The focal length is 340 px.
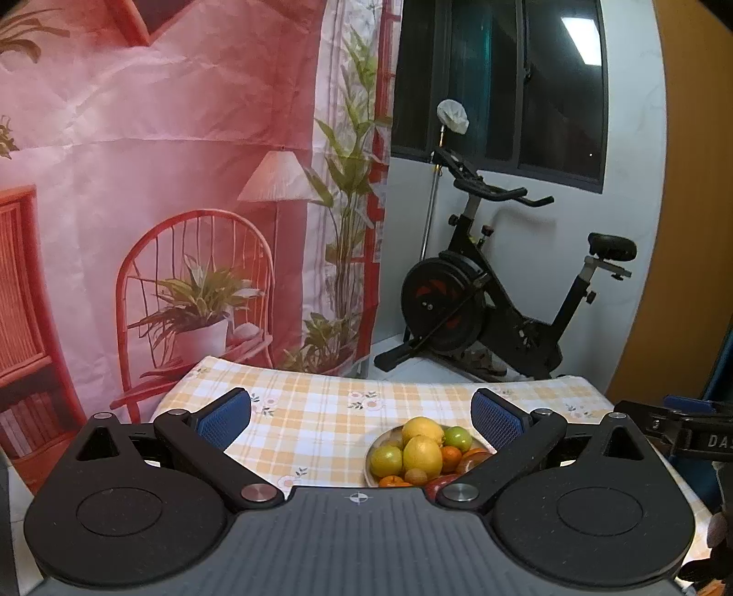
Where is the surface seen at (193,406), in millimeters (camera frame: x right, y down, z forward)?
(-289, 167, 532)

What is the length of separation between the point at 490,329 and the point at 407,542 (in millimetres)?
1527

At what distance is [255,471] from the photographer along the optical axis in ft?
1.393

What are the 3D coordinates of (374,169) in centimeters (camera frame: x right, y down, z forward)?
(5.2, -45.6, 104.5)

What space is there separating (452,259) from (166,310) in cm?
121.9

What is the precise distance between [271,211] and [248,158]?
146 millimetres

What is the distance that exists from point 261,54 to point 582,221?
140.1cm

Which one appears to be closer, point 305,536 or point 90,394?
point 305,536

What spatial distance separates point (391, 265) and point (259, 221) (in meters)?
1.090

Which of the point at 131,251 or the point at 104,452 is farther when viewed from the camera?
the point at 131,251

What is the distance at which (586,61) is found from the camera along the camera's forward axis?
1.054m

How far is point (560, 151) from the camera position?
1342 mm

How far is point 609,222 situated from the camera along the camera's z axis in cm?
116.4

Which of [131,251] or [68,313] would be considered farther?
[131,251]

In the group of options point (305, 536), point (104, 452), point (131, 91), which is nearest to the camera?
point (305, 536)

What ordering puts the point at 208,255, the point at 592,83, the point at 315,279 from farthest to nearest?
the point at 592,83 → the point at 315,279 → the point at 208,255

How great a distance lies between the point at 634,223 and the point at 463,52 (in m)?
1.425

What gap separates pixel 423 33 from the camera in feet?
5.020

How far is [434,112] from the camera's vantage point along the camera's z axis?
5.646 ft

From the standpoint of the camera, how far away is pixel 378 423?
1.808 feet

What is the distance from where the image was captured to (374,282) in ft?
4.010

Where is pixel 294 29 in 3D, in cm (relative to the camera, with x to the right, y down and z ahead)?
(-15.5, -67.6, 60.5)

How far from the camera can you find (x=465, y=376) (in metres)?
1.606
